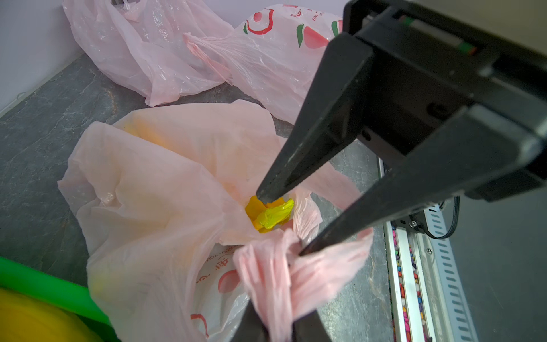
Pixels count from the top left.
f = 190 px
Query: Where is the plastic bag at (270, 52) vertically relative to where my hand is pointing, in the wrist camera image? Answer in a sentence.
Result: The gripper's vertical error to the plastic bag at (270, 52), expressed in its own frame, is 10.7 centimetres up.
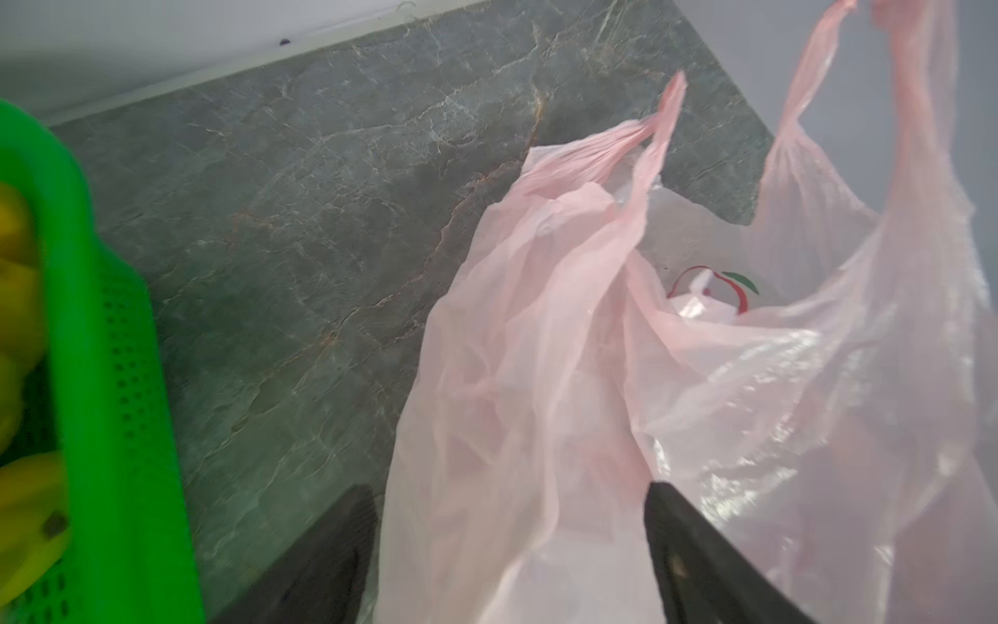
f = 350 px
Query: Where is the green basket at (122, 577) vertically relative to where my hand is pointing, in the wrist camera image? Answer in a sentence.
Result: The gripper's vertical error to the green basket, expressed in its own frame, is 3.4 centimetres down.
